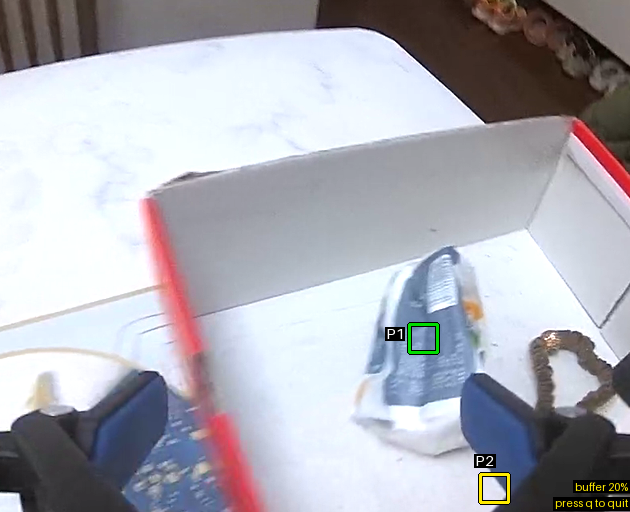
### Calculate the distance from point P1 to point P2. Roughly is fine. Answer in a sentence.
I get 10 cm.

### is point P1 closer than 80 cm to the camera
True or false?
true

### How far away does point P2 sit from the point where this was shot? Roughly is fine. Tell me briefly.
31 cm from the camera.

